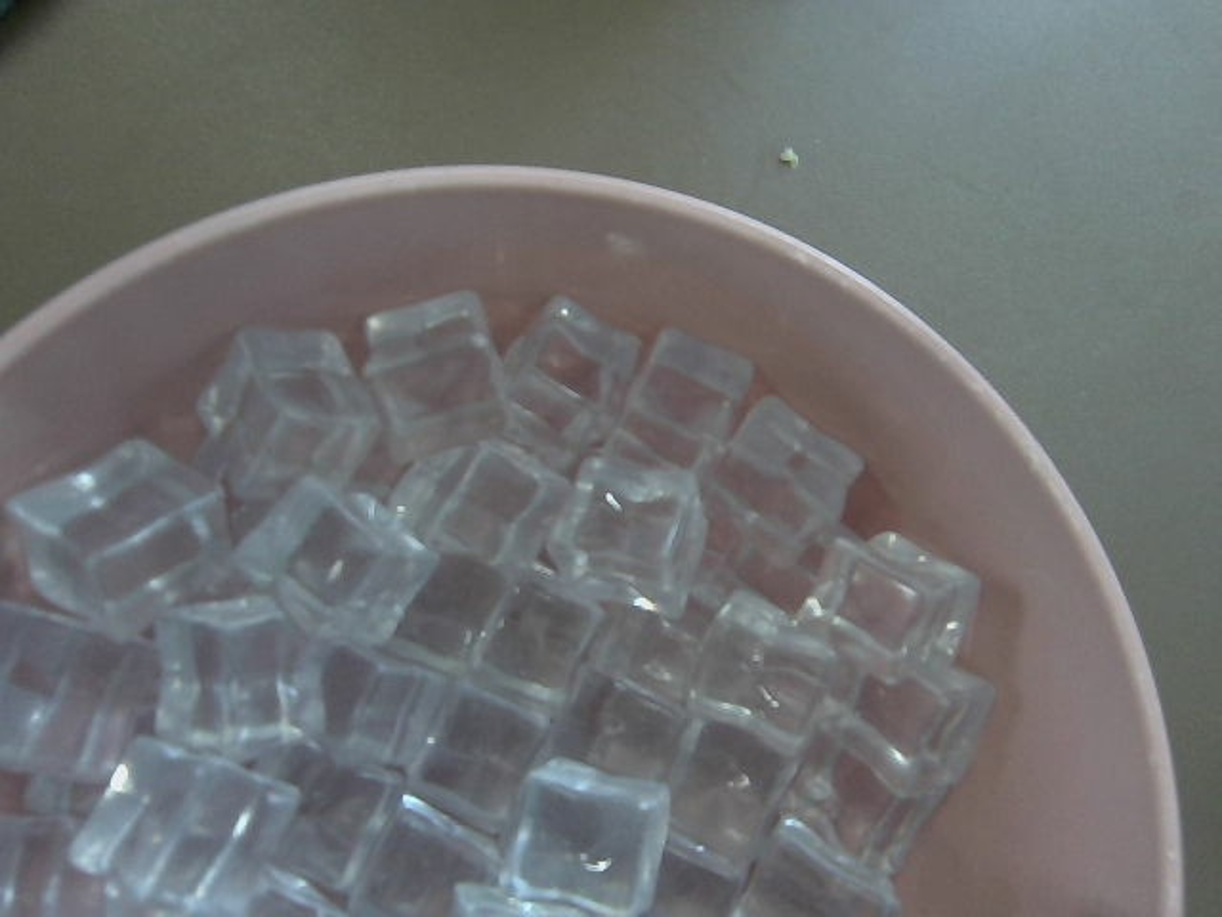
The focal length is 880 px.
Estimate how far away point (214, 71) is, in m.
0.226
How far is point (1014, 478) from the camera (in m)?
0.145
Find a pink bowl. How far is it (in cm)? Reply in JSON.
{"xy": [1062, 822], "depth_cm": 15.2}
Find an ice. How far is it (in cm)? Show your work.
Pixel: (125, 533)
Edges: (91, 465), (162, 610)
Apparent span = sqrt((162 - 91)**2 + (610 - 465)**2) = 161 px
Real span ~ 2.6 cm
Depth = focal length * real span / apparent span = 880 * 2.6 / 161 = 14.2 cm
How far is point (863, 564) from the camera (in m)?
0.166
